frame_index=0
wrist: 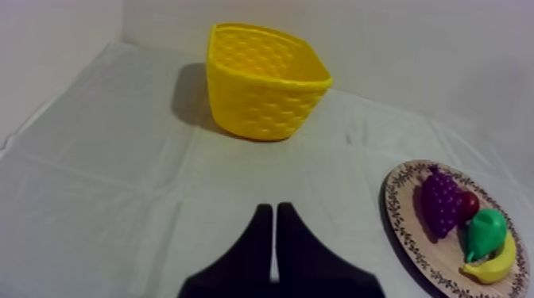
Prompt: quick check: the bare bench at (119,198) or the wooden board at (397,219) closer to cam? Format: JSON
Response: {"value": "bare bench"}

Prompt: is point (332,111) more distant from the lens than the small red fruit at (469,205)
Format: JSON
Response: {"value": true}

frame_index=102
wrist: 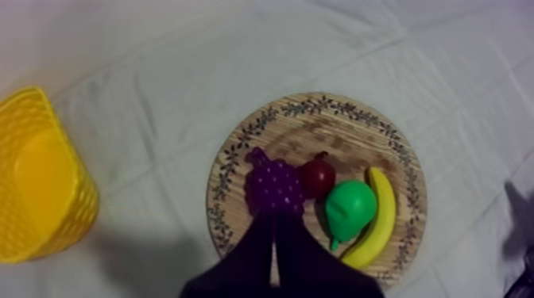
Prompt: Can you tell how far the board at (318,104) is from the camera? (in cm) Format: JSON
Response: {"value_cm": 46.4}

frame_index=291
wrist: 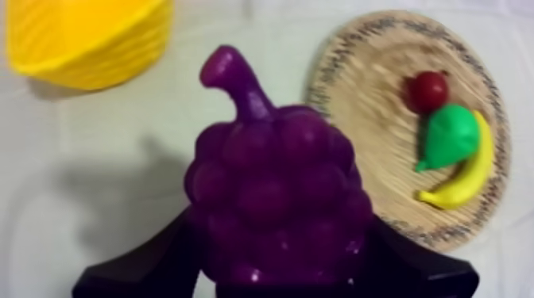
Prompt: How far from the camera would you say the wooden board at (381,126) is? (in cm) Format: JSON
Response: {"value_cm": 35.1}

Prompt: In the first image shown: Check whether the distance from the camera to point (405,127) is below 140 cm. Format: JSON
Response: {"value": true}

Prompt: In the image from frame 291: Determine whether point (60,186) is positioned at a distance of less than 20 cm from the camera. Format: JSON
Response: {"value": false}

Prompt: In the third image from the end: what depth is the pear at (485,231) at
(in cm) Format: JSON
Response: {"value_cm": 36.4}

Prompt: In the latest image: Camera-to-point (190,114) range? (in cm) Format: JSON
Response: {"value_cm": 33.3}

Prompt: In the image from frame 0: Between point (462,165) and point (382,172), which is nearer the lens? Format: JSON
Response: {"value": "point (382,172)"}

